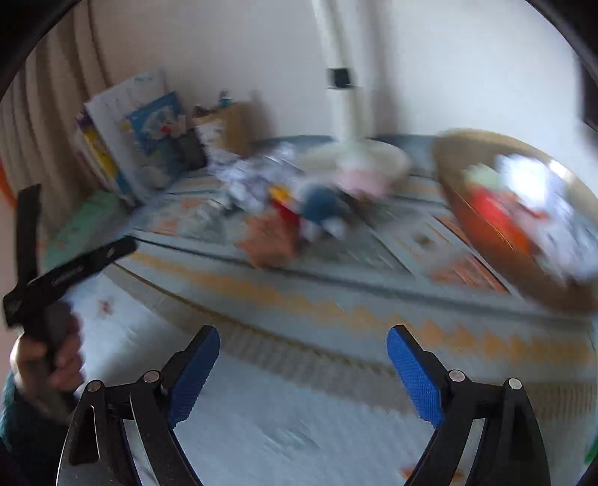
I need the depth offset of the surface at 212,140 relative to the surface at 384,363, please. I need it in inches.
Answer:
9.1 inches.
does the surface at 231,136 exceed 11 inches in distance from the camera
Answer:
Yes.
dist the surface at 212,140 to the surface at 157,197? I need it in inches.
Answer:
7.4 inches.
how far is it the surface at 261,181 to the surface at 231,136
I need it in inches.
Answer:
7.7 inches.
